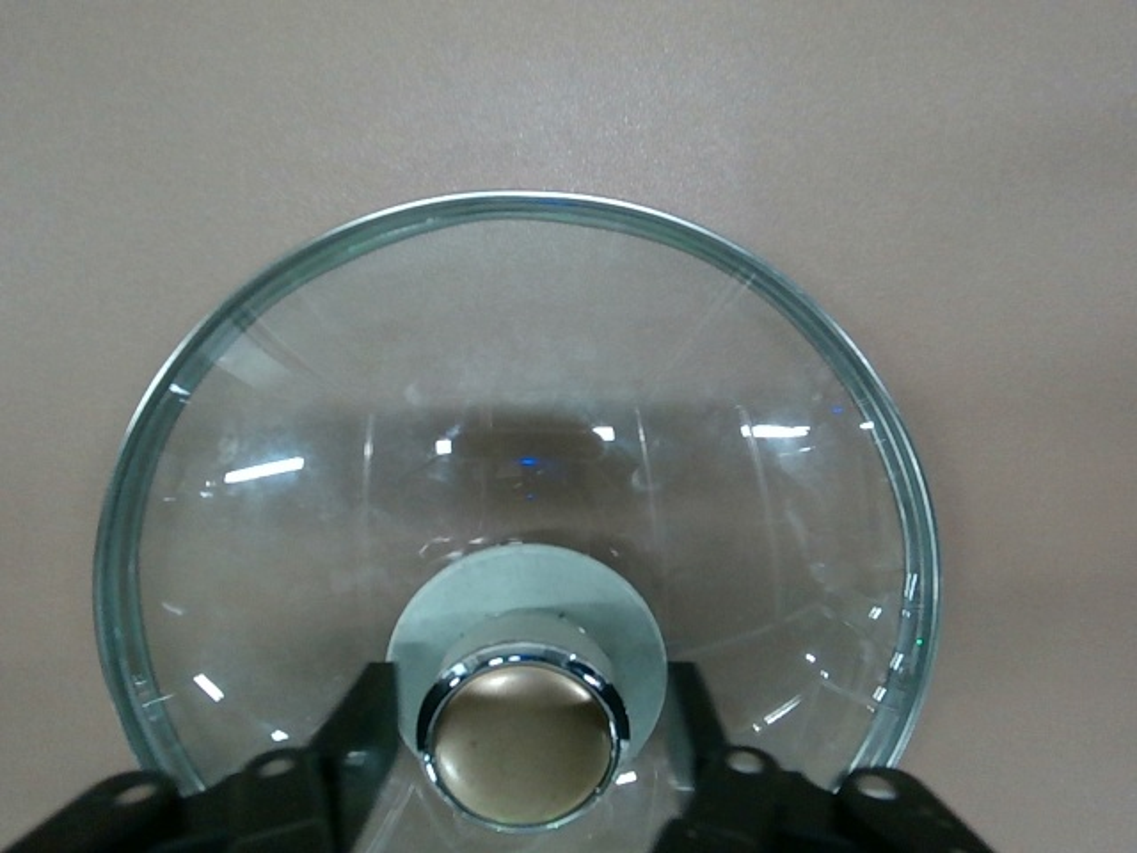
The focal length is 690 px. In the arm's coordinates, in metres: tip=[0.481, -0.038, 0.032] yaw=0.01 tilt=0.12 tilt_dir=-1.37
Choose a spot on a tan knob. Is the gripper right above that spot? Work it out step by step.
Tan knob: at (521, 747)
Spot straight below the gripper: (530, 694)
Gap right in the picture ~ -0.001 m
Gap up in the picture ~ 0.003 m
Picture right, in the arm's axes = (cos(yaw), sin(yaw)) = (cos(0.01), sin(0.01)) = (1.000, 0.010)
Picture up, in the arm's axes = (-sin(yaw), cos(yaw)) = (-0.010, 1.000)
Move = gap right * picture right + gap up * picture up = -0.001 * (1.000, 0.010) + 0.003 * (-0.010, 1.000) = (-0.001, 0.003) m
Goal = tip + move = (0.481, -0.038) + (-0.001, 0.003) = (0.480, -0.035) m
Distance to move = sqrt((-0.001)**2 + 0.003**2) = 0.003 m
Lined up (within 0.02 m)? 0.003 < 0.02, so yes
